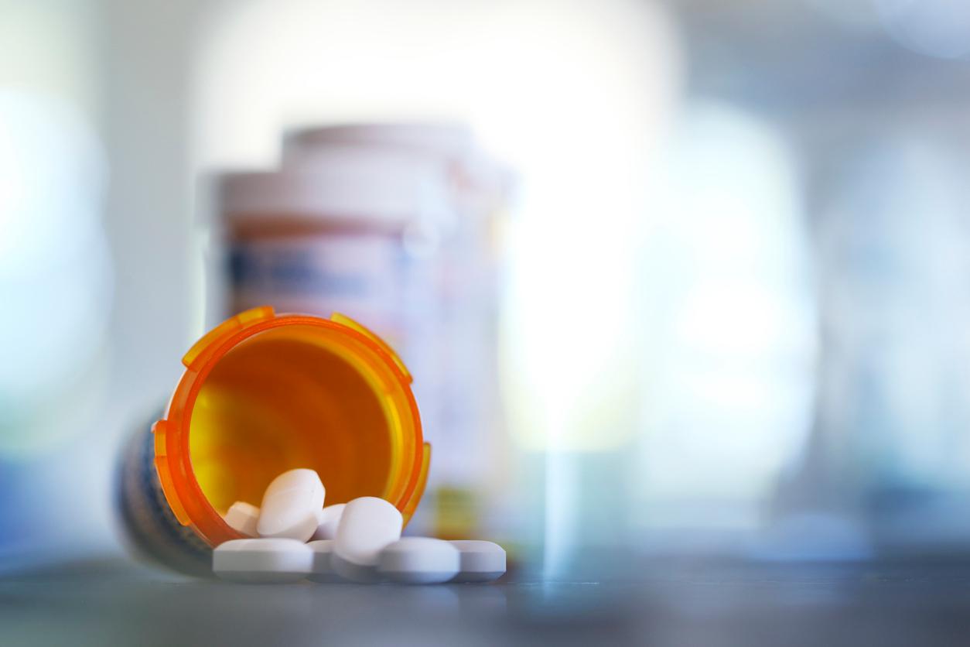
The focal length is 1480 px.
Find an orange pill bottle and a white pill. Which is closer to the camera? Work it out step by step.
Orange pill bottle: at (270, 432), depth ~ 25.1 cm
White pill: at (262, 561), depth ~ 19.0 cm
Comparison: 19.0 < 25.1
Closer: white pill
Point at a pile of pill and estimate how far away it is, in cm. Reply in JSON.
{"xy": [340, 542], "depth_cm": 19.5}
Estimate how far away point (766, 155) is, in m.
0.32
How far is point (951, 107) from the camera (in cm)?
31.6
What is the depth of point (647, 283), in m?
0.32
